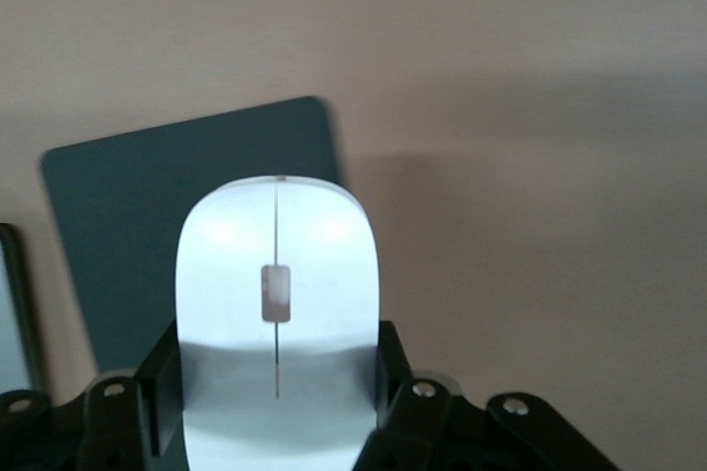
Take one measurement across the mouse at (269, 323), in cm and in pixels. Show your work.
Physical size ≈ 5.9 cm
Opposite edges: (176, 323), (378, 323)
Apparent size = 378 - 176 = 202 px
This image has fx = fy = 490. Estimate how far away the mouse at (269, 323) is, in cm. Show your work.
Depth = focal length * physical size / apparent size = 490 * 5.9 / 202 = 14.3 cm
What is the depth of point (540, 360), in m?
0.240
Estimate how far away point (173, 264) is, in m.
0.259
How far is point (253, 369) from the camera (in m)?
0.142
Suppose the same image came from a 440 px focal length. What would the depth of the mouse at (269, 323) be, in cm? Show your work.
Depth = focal length * physical size / apparent size = 440 * 5.9 / 202 = 12.9 cm
